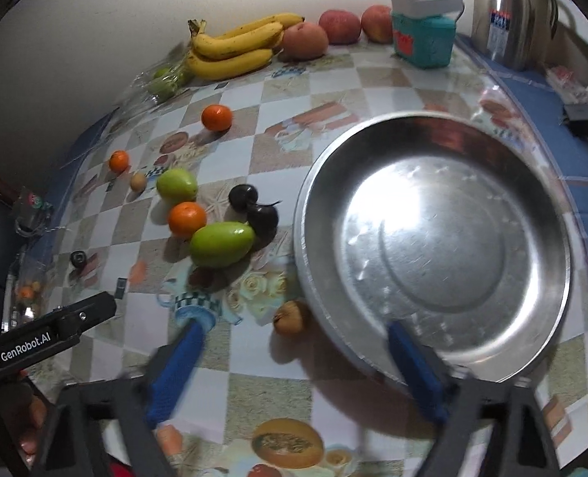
Input: Which sits further from the lens, the metal pan at <434, 233> or pixel <468, 285>?
Output: metal pan at <434, 233>
Input: Taking the table at <254, 380> as the reference, how far behind it is pixel <174, 86> in depth in cm? Leave out the unit.
Output: 21.4
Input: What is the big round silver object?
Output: A metal pan.
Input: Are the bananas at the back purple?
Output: No, they're yellow.
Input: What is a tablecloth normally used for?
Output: It covers and protects a table.
